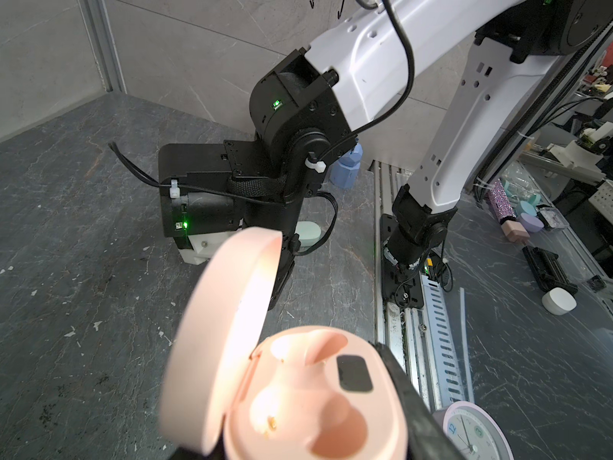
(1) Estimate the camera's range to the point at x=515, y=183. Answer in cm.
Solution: Roughly 77.1 cm from the viewpoint.
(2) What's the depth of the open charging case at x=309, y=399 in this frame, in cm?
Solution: Close to 6.5 cm.
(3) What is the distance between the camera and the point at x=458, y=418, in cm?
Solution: Roughly 8.5 cm from the viewpoint.
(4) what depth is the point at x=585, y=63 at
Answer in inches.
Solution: Around 18.3 in.
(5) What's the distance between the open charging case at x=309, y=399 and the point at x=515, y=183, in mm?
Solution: They're about 982 mm apart.
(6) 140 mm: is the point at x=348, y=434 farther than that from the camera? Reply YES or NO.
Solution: NO
